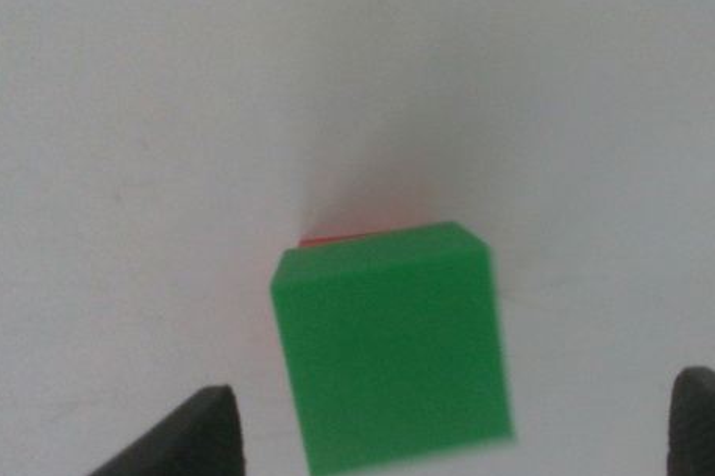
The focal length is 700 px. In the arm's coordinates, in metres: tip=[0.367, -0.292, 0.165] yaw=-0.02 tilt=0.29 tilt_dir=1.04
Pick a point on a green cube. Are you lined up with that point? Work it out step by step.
Green cube: at (391, 347)
Where the gripper would land: (440, 365)
Gap right in the picture ≈ -0.011 m
Gap up in the picture ≈ 0.006 m
Picture right, in the arm's axes = (cos(yaw), sin(yaw)) = (cos(-0.02), sin(-0.02)) = (1.000, -0.020)
Picture up, in the arm's axes = (-sin(yaw), cos(yaw)) = (0.020, 1.000)
Move = gap right * picture right + gap up * picture up = -0.011 * (1.000, -0.020) + 0.006 * (0.020, 1.000) = (-0.011, 0.006) m
Target = tip + move = (0.367, -0.292) + (-0.011, 0.006) = (0.356, -0.286) m
Length of the move = sqrt((-0.011)^2 + 0.006^2) = 0.013 m
Lined up (within 0.02 m)? 0.013 < 0.02, so yes
